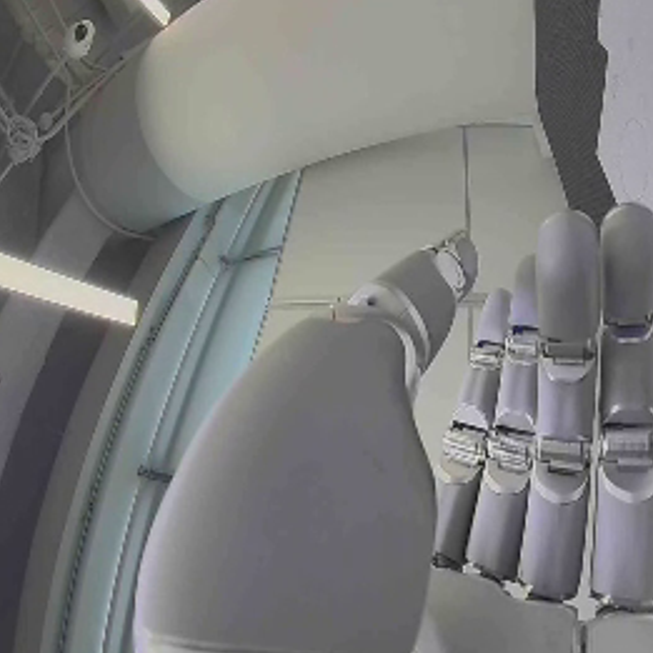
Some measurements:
The distance between the lens and the spot at pixel (121,303) is 1.4 m.
The nearer to the camera, of the spot at pixel (116,313) and the spot at pixel (411,56), is the spot at pixel (411,56).
Comparing how far the spot at pixel (208,41) and the spot at pixel (231,208) are from the camera, the nearer is the spot at pixel (208,41).
Looking through the camera, the spot at pixel (404,103) is about 1.2 m away.
